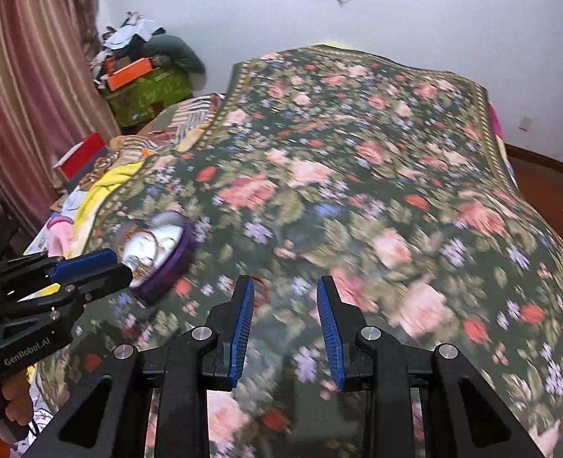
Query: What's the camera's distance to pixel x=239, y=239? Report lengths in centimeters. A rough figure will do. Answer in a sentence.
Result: Pixel x=239, y=239 sits 26 centimeters from the camera.
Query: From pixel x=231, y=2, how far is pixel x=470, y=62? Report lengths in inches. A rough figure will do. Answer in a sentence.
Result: The direct distance between pixel x=231, y=2 and pixel x=470, y=62 works out to 56 inches.
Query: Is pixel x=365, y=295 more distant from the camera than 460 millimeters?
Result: No.
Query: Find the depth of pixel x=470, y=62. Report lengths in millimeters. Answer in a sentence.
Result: Pixel x=470, y=62 lies at roughly 909 millimeters from the camera.
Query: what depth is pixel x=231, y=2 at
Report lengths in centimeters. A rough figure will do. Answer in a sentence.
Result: The depth of pixel x=231, y=2 is 108 centimeters.
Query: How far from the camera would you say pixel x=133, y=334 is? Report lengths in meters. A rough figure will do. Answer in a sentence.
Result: In this image, the depth of pixel x=133, y=334 is roughly 0.22 meters.
